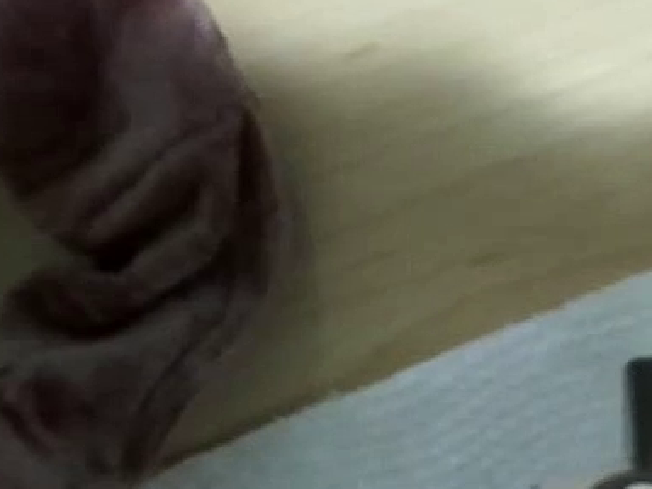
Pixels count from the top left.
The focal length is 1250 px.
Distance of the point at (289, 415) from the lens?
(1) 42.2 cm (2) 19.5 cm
2

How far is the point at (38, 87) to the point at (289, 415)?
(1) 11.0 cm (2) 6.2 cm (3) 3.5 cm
2

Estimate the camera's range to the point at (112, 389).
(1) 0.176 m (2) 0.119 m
1

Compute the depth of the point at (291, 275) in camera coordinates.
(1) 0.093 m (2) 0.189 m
2

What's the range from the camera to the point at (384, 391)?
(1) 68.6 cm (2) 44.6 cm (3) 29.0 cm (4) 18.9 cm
4

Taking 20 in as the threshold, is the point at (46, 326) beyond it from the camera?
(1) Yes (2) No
2

